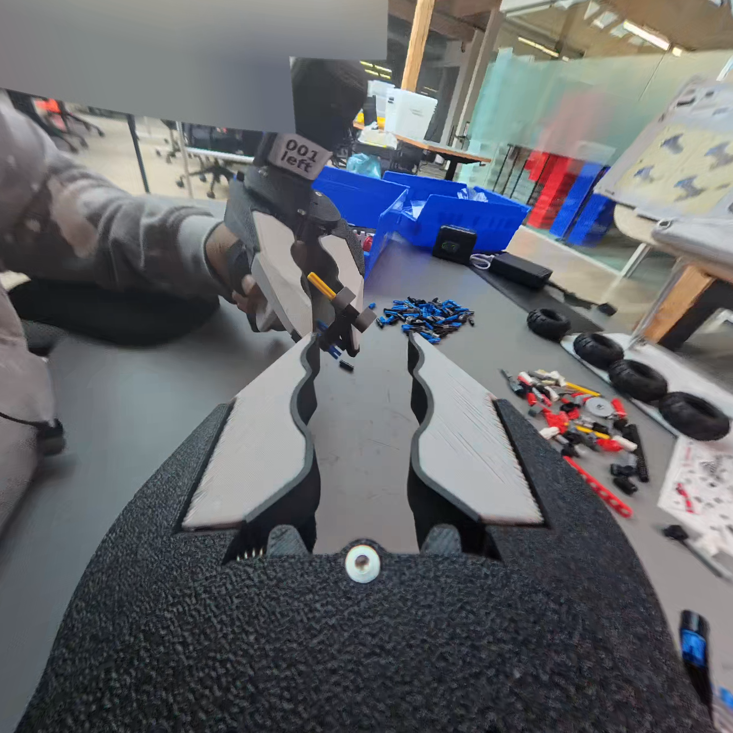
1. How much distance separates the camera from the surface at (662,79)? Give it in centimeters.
approx. 307.3 centimeters
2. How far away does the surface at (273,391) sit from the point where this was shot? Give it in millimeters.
approx. 97 millimeters
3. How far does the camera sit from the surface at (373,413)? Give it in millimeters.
approx. 269 millimeters
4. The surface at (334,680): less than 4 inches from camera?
yes
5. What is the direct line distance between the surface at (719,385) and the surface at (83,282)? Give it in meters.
approx. 0.762 meters
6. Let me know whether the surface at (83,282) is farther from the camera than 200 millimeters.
yes
